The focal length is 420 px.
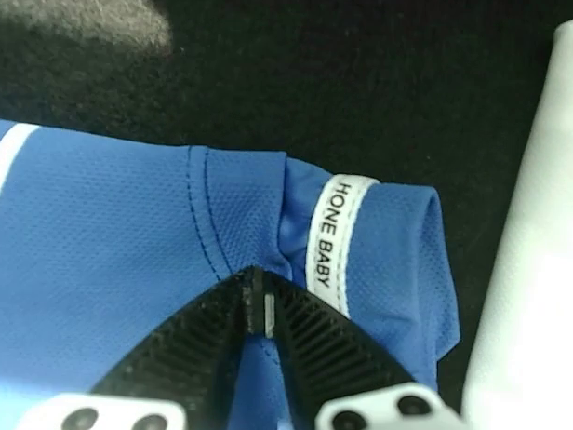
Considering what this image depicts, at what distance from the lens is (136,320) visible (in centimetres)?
12.7

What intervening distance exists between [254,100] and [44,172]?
2.59 inches

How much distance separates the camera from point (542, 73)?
139 millimetres

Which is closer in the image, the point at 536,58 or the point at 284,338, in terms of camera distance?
the point at 284,338

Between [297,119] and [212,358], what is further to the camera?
[297,119]

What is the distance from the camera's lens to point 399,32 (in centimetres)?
13.6

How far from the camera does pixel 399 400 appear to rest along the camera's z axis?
78 millimetres

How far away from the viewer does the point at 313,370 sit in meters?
0.090

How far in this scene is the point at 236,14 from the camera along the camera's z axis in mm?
133

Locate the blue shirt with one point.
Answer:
[109,231]

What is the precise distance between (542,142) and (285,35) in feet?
0.291

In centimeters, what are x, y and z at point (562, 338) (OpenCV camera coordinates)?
(8.7, 3.9, 13.5)

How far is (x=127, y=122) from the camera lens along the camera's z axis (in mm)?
135

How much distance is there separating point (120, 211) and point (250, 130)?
0.048 metres

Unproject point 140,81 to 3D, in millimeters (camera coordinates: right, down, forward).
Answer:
(-46, -43, 134)

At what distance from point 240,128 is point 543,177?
9.7 centimetres

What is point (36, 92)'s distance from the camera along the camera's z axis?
0.436ft

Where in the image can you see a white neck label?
[333, 235]
